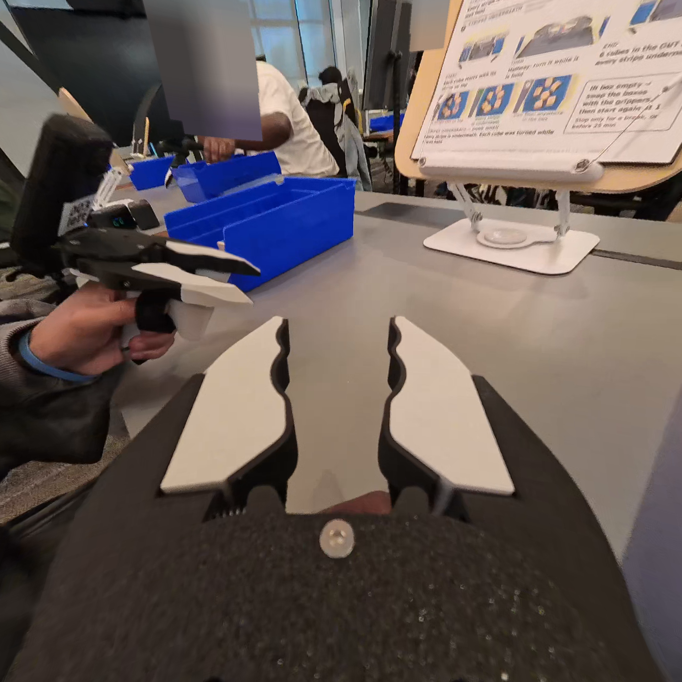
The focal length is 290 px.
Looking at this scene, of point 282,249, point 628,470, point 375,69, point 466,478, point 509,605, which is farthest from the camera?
point 375,69

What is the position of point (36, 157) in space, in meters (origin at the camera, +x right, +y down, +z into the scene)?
(-0.203, -0.123, 0.191)

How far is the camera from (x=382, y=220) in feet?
2.138

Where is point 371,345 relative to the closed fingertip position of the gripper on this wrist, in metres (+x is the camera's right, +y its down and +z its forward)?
(0.034, 0.014, 0.173)

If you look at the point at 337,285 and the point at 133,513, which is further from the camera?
the point at 337,285

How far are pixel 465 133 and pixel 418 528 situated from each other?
47.1 centimetres

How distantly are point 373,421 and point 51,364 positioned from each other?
285 mm

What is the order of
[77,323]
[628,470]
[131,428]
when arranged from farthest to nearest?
[131,428], [77,323], [628,470]

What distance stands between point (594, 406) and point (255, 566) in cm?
27.9

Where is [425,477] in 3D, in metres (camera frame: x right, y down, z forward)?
(0.019, 0.031, 0.065)

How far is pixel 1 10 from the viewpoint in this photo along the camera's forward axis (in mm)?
2903

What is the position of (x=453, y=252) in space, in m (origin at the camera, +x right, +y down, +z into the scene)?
(0.184, -0.145, 0.467)

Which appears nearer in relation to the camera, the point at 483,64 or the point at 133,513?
the point at 133,513

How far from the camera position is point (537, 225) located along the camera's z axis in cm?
49.9

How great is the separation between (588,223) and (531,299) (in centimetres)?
29.1

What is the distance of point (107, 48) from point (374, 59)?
130.99 inches

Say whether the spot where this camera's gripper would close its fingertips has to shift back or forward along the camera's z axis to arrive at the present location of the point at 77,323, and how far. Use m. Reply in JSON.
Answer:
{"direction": "forward", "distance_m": 0.094}

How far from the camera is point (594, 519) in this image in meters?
0.056

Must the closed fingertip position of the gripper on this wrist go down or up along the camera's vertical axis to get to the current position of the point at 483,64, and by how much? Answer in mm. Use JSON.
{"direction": "up", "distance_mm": 339}

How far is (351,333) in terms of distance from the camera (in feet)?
1.105

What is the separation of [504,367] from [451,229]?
0.366m

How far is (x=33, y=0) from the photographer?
3.011m

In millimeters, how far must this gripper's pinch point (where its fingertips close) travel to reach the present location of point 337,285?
301

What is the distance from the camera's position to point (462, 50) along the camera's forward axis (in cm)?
37.7

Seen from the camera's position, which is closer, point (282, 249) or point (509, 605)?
point (509, 605)

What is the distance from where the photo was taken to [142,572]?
0.045 meters

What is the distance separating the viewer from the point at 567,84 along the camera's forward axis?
0.302 metres
